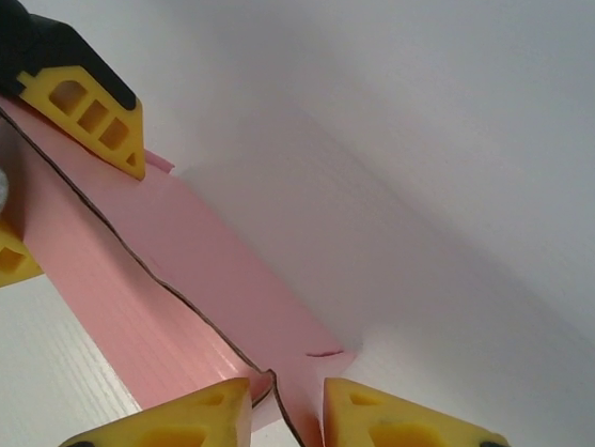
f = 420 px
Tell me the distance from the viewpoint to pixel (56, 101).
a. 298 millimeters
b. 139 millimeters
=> b
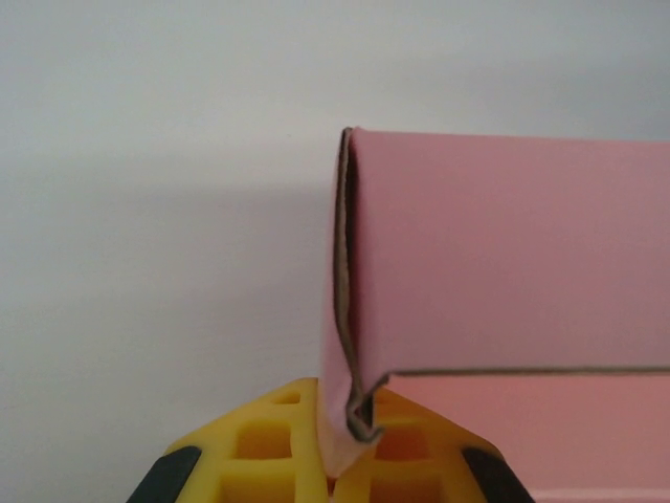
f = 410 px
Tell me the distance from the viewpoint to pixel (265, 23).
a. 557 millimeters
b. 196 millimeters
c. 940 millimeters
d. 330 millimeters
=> d
